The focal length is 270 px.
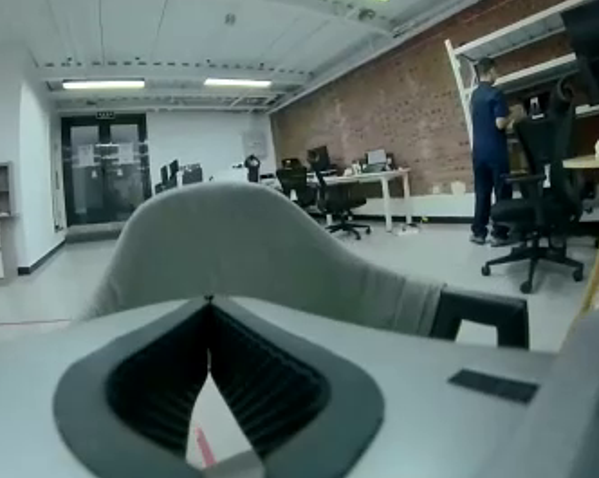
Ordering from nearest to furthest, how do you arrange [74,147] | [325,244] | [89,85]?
[325,244], [89,85], [74,147]

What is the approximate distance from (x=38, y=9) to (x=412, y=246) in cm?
471.7

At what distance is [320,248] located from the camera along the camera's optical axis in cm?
42.9

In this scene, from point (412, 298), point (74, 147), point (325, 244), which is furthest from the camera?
point (74, 147)

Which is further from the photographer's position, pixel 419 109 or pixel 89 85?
pixel 419 109

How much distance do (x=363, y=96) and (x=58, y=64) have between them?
4859mm

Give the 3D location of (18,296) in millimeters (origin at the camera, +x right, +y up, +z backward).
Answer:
(-2272, -693, -1575)

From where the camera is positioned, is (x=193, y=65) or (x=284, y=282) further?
(x=193, y=65)

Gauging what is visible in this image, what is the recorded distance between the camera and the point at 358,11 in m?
2.723

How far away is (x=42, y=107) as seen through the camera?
239.1 cm

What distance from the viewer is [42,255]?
2.544 m

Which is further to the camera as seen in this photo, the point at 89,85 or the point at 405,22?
the point at 405,22

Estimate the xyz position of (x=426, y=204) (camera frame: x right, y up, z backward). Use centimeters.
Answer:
(181.8, 41.6, -398.2)

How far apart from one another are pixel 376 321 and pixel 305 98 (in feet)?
17.981

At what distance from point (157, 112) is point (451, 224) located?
4.817 metres

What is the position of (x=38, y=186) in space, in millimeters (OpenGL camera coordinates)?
(-3313, 488, -2414)

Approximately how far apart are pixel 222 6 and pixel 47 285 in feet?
11.794

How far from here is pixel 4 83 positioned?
1495mm

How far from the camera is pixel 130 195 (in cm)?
379.5

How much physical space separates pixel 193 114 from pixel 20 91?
2.921m

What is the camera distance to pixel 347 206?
3.589m

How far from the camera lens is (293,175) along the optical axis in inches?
173.17

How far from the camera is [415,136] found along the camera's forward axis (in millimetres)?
3789
